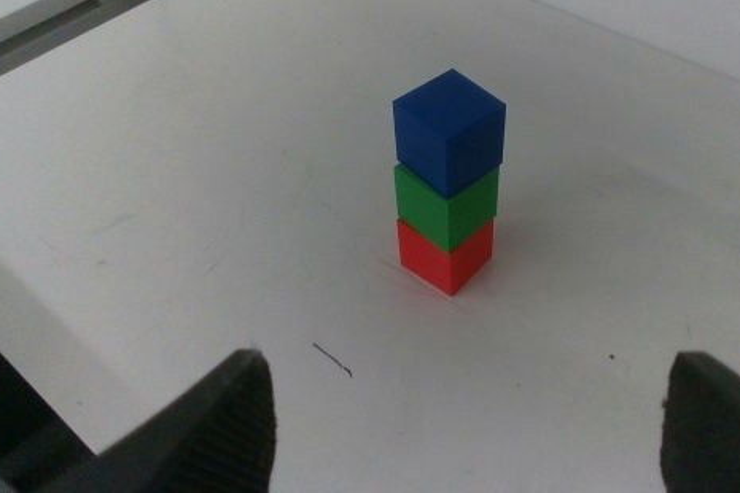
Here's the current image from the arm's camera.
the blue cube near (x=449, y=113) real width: 7.3 centimetres
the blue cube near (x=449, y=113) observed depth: 41.6 centimetres
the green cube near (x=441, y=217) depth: 46.0 centimetres
